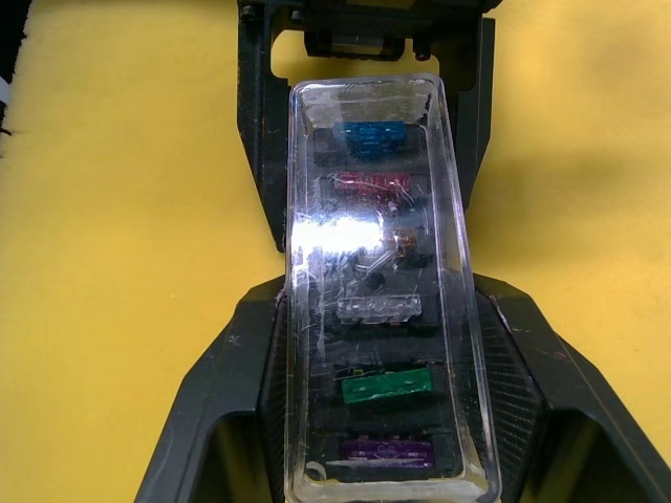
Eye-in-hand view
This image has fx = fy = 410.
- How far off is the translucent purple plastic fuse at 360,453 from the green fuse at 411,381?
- 0.7 inches.
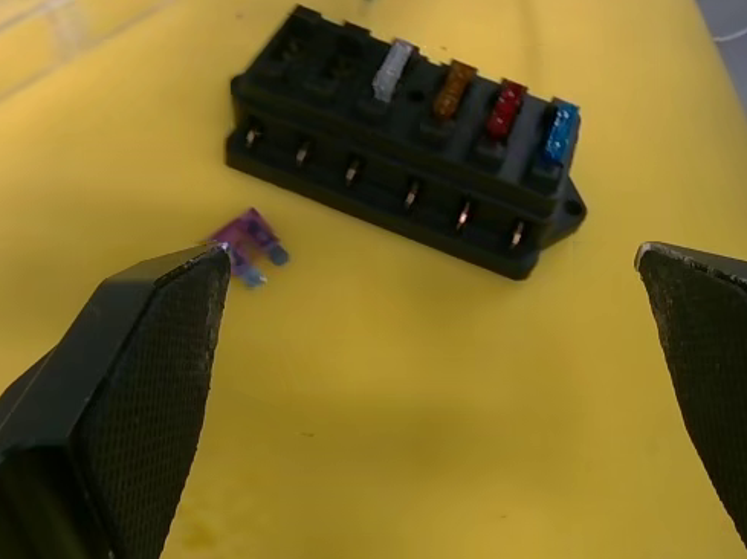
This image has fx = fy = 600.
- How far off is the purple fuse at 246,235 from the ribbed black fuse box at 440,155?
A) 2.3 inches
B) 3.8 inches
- A)
